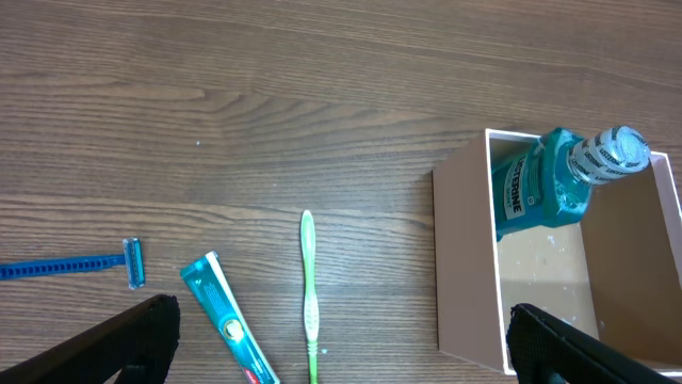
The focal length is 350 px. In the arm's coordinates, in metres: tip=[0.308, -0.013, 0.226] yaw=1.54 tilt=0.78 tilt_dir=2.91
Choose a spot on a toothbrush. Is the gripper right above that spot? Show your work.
Toothbrush: pixel (310, 299)
Where the gripper would land: (290, 304)
Error right in the image ≈ 0.018 m
Error up in the image ≈ 0.006 m
Image right, in the arm's axes = (cos(yaw), sin(yaw)) = (cos(1.54), sin(1.54)) = (0.031, 1.000)
Image up, in the arm's axes = (-sin(yaw), cos(yaw)) = (-1.000, 0.031)
Move = error right · image right + error up · image up = 0.018 · (0.031, 1.000) + 0.006 · (-1.000, 0.031) = (-0.005, 0.018) m
New position = tip + move = (0.308, -0.013) + (-0.005, 0.018) = (0.303, 0.005) m
Distance to move = √((-0.005)² + 0.018²) = 0.019 m
Lined up (within 0.02 m)? 0.019 < 0.02, so yes
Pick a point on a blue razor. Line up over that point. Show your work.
Blue razor: pixel (75, 265)
Where the gripper would land: (290, 304)
Error right in the image ≈ -0.183 m
Error up in the image ≈ 0.029 m
Image right, in the arm's axes = (cos(yaw), sin(yaw)) = (cos(1.54), sin(1.54)) = (0.031, 1.000)
Image up, in the arm's axes = (-sin(yaw), cos(yaw)) = (-1.000, 0.031)
Move = error right · image right + error up · image up = -0.183 · (0.031, 1.000) + 0.029 · (-1.000, 0.031) = (-0.035, -0.182) m
New position = tip + move = (0.308, -0.013) + (-0.035, -0.182) = (0.273, -0.195) m
Distance to move = √((-0.035)² + (-0.182)²) = 0.185 m
Lined up before the move (within 0.02 m)? 0.185 ≥ 0.02, so no
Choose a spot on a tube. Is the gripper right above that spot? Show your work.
Tube: pixel (225, 321)
Where the gripper would land: (290, 304)
Error right in the image ≈ -0.054 m
Error up in the image ≈ -0.014 m
Image right, in the arm's axes = (cos(yaw), sin(yaw)) = (cos(1.54), sin(1.54)) = (0.031, 1.000)
Image up, in the arm's axes = (-sin(yaw), cos(yaw)) = (-1.000, 0.031)
Move = error right · image right + error up · image up = -0.054 · (0.031, 1.000) + (-0.014) · (-1.000, 0.031) = (0.012, -0.054) m
New position = tip + move = (0.308, -0.013) + (0.012, -0.054) = (0.320, -0.067) m
Distance to move = √(0.012² + (-0.054)²) = 0.055 m
Lined up (within 0.02 m)? 0.055 ≥ 0.02, so no
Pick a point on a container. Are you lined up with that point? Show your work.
Container: pixel (469, 268)
Where the gripper would land: (290, 304)
Error right in the image ≈ 0.143 m
Error up in the image ≈ 0.031 m
Image right, in the arm's axes = (cos(yaw), sin(yaw)) = (cos(1.54), sin(1.54)) = (0.031, 1.000)
Image up, in the arm's axes = (-sin(yaw), cos(yaw)) = (-1.000, 0.031)
Move = error right · image right + error up · image up = 0.143 · (0.031, 1.000) + 0.031 · (-1.000, 0.031) = (-0.027, 0.144) m
New position = tip + move = (0.308, -0.013) + (-0.027, 0.144) = (0.281, 0.131) m
Distance to move = √((-0.027)² + 0.144²) = 0.147 m
Lined up (within 0.02 m)? 0.147 ≥ 0.02, so no
